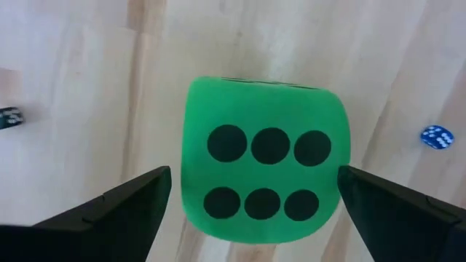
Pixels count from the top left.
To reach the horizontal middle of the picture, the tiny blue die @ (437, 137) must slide left.
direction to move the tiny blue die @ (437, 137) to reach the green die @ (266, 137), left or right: left
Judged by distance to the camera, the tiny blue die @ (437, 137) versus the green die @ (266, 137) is farther.
